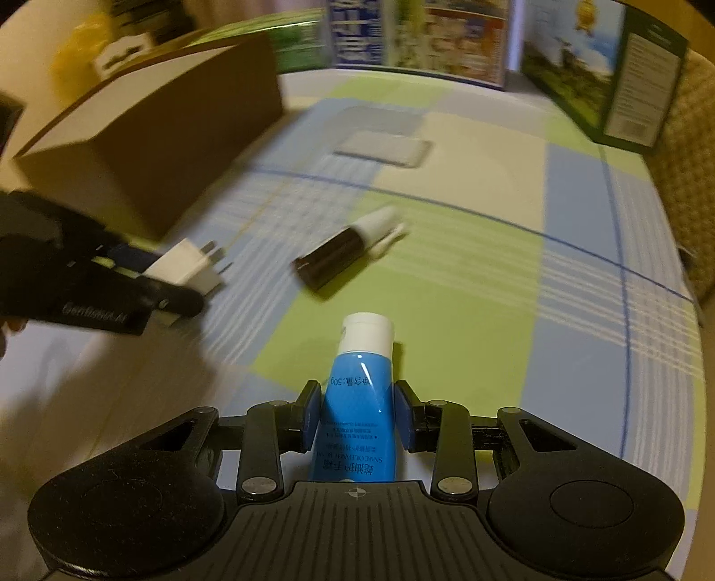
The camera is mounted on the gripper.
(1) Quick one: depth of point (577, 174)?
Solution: About 0.268 m from the camera.
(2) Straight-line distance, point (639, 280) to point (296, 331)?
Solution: approx 0.268 m
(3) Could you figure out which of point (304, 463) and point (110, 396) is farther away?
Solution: Point (110, 396) lies farther out.
